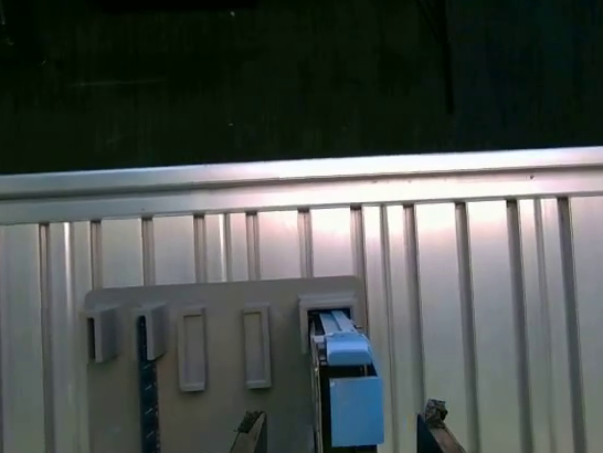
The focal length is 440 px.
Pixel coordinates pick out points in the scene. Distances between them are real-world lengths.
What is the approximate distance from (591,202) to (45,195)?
0.42 meters

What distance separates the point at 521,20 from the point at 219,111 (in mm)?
844

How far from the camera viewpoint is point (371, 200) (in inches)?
13.10

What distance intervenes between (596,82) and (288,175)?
120.1 cm

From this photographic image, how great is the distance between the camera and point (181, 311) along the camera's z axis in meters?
0.31

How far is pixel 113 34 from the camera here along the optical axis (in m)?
1.17

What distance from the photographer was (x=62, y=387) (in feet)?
1.06

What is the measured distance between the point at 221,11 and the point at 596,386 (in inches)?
46.41

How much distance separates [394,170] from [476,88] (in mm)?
962

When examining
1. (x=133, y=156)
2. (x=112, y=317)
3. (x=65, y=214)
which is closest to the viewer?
(x=112, y=317)

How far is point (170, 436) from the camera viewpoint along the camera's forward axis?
31.4cm

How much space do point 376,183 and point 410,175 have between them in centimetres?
2.7

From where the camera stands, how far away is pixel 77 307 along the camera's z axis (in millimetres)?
329

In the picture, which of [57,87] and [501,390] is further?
[57,87]

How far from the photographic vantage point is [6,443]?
1.058 feet

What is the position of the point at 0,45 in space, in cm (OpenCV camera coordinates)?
(-78.8, -47.3, 117.6)

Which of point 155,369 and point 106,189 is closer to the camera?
point 155,369

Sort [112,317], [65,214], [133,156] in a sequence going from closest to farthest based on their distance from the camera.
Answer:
[112,317]
[65,214]
[133,156]

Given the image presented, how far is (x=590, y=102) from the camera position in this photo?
1.15m

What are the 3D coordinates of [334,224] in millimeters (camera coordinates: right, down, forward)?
(25, -1, 332)

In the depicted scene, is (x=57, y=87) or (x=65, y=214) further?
(x=57, y=87)

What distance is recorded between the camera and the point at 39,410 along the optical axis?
0.32m

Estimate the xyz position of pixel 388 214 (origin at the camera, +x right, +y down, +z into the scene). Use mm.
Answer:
(66, -9, 331)
